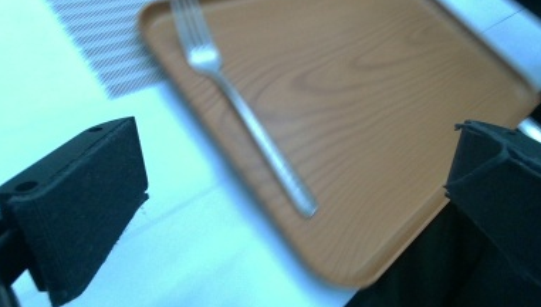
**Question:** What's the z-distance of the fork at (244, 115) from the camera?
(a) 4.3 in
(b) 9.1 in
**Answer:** (b)

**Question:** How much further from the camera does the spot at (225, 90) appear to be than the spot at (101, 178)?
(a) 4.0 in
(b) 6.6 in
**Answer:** (b)

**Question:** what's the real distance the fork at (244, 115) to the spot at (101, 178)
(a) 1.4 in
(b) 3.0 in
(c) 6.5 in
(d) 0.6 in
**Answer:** (c)

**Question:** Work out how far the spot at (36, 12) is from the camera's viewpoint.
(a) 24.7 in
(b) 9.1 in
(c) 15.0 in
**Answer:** (b)

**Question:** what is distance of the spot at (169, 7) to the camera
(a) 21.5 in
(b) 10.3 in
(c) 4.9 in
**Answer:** (b)

